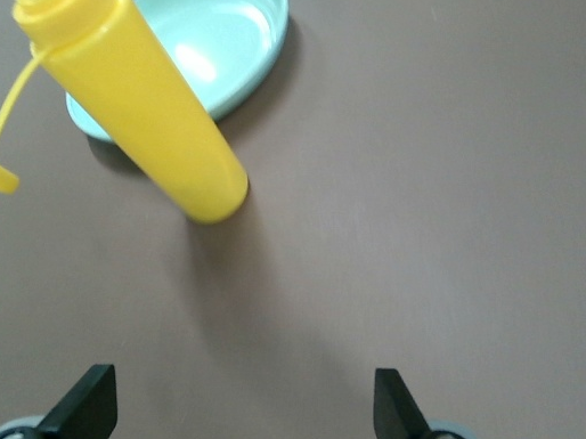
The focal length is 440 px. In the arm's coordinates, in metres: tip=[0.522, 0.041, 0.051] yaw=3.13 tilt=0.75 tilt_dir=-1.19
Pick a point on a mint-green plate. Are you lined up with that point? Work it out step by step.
Mint-green plate: pixel (216, 15)
Where the gripper would land if it went straight down: (292, 401)
Error right in the image ≈ -0.057 m
Error up in the image ≈ 0.319 m
Image right, in the arm's axes = (cos(yaw), sin(yaw)) = (cos(3.13), sin(3.13)) = (-1.000, 0.012)
Image up, in the arm's axes = (-sin(yaw), cos(yaw)) = (-0.012, -1.000)
Move = error right × image right + error up × image up = -0.057 × (-1.000, 0.012) + 0.319 × (-0.012, -1.000) = (0.053, -0.320) m
Goal = tip + move = (0.522, 0.041) + (0.053, -0.320) = (0.575, -0.279) m
Length of the move = √(0.053² + (-0.320)²) = 0.324 m
Lined up (within 0.02 m)? 0.324 ≥ 0.02, so no
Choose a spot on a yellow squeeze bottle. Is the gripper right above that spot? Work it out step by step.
Yellow squeeze bottle: pixel (91, 39)
Where the gripper would land if it went straight down: (292, 401)
Error right in the image ≈ -0.033 m
Error up in the image ≈ 0.111 m
Image right, in the arm's axes = (cos(yaw), sin(yaw)) = (cos(3.13), sin(3.13)) = (-1.000, 0.012)
Image up, in the arm's axes = (-sin(yaw), cos(yaw)) = (-0.012, -1.000)
Move = error right × image right + error up × image up = -0.033 × (-1.000, 0.012) + 0.111 × (-0.012, -1.000) = (0.032, -0.111) m
Goal = tip + move = (0.522, 0.041) + (0.032, -0.111) = (0.554, -0.070) m
Length of the move = √(0.032² + (-0.111)²) = 0.116 m
Lined up (within 0.02 m)? 0.116 ≥ 0.02, so no
